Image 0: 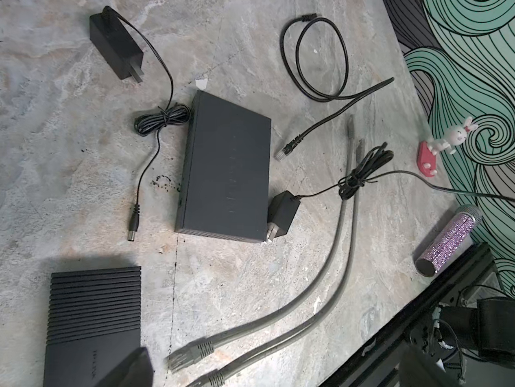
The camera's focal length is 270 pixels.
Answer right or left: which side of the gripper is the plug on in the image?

Left

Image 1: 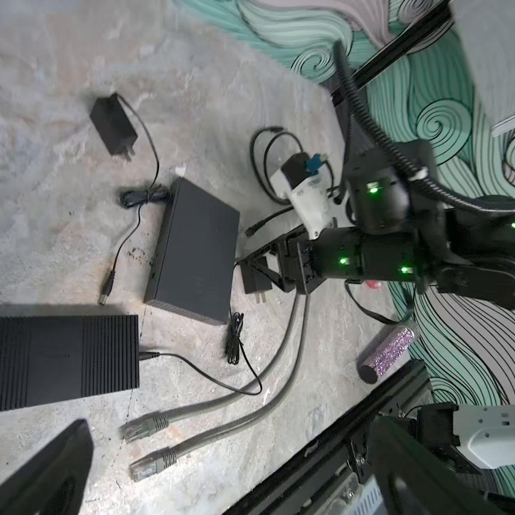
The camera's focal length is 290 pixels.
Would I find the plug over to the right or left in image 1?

Left

